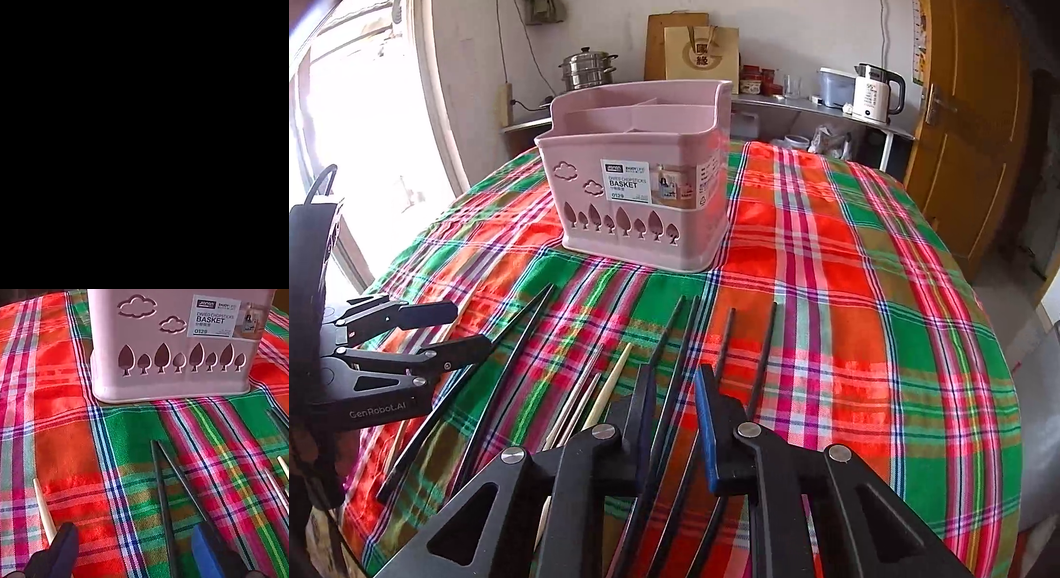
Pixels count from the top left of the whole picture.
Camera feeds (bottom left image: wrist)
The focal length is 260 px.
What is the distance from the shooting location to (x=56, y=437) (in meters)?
0.175

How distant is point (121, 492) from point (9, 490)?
72 millimetres

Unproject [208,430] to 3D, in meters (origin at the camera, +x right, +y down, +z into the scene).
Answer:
(0.047, -0.002, 0.188)

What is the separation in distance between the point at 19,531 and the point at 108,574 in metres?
0.057

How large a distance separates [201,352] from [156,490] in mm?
115

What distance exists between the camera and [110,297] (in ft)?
0.495

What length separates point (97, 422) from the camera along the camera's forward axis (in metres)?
0.186

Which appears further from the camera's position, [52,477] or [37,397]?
[37,397]

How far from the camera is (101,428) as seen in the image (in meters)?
0.182

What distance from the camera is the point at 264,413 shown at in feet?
0.687

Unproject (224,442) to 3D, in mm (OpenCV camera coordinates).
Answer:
(57, 6, 180)

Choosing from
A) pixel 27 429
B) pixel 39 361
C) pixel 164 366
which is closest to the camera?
pixel 27 429

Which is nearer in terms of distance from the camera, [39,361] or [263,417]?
[263,417]

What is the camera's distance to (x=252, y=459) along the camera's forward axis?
0.566 ft

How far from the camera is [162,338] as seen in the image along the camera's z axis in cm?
18.1

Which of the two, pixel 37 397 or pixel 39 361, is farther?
pixel 39 361

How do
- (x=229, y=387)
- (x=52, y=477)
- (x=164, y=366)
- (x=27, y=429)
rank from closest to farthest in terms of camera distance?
(x=52, y=477), (x=27, y=429), (x=164, y=366), (x=229, y=387)

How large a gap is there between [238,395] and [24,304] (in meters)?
0.412

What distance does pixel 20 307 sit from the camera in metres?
0.394

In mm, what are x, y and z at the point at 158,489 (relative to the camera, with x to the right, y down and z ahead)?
(8, 33, 150)

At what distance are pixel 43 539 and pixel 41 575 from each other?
0.198 ft

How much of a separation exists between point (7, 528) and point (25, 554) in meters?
0.020

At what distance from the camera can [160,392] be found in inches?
8.39
